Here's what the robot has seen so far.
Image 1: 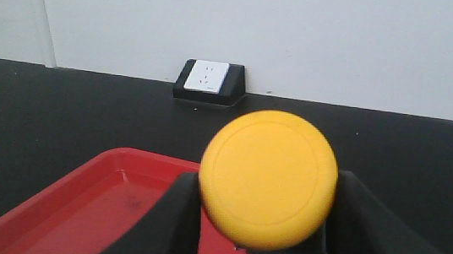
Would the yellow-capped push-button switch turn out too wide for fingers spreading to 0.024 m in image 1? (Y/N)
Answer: Y
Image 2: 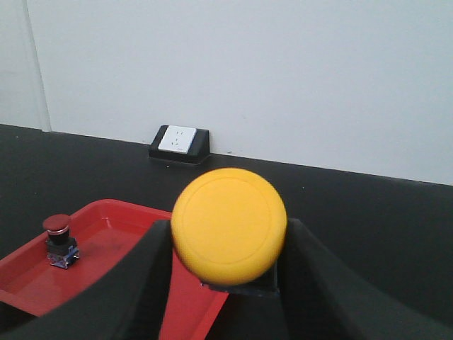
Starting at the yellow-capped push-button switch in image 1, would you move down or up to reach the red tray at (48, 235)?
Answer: down
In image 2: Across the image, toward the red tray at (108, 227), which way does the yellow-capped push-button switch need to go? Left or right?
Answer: left
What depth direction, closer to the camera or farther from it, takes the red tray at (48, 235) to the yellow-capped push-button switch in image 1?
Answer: closer
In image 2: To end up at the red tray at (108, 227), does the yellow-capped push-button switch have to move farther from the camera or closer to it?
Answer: farther
